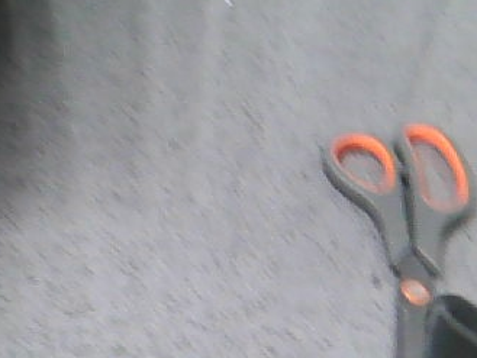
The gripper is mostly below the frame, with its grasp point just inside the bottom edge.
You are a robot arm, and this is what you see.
Input: The scissors at <415, 222> within 10 centimetres of the fingers' ends?
Output: nope
